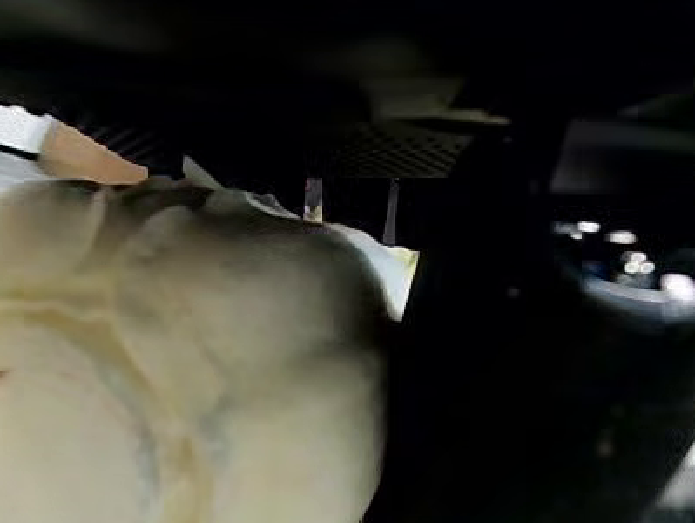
What's the camera's distance to the spot at 134,318? No need to be exact. From the viewpoint of this photo, the spot at 134,318 is 7 cm away.
Estimate depth: the spot at 202,475. No need to be exact. The spot at 202,475 has a depth from the camera of 7 cm.
Does the spot at 25,302 fall at a range of less than 20 cm from the camera? yes
depth from camera for the spot at 60,440
No need to be exact. The estimated depth of the spot at 60,440 from the camera is 7 cm.
For this image, determine the depth of the spot at 345,487. No need to be exact. The camera sees the spot at 345,487 at a depth of 7 cm.
